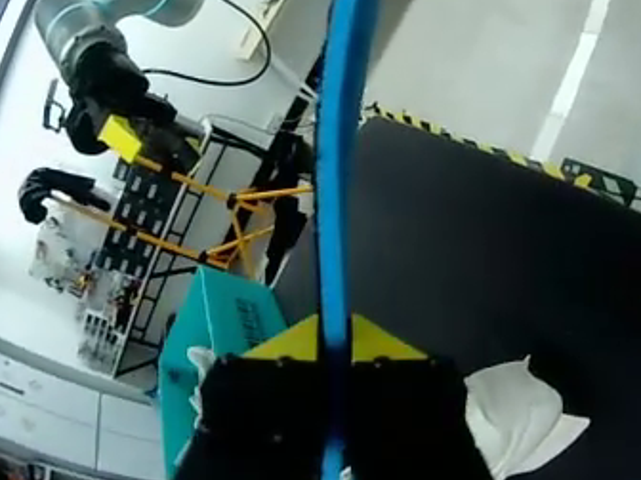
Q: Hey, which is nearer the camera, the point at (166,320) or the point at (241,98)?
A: point at (241,98)
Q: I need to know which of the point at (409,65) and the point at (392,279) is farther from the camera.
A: point at (409,65)
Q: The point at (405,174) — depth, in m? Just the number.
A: 0.58
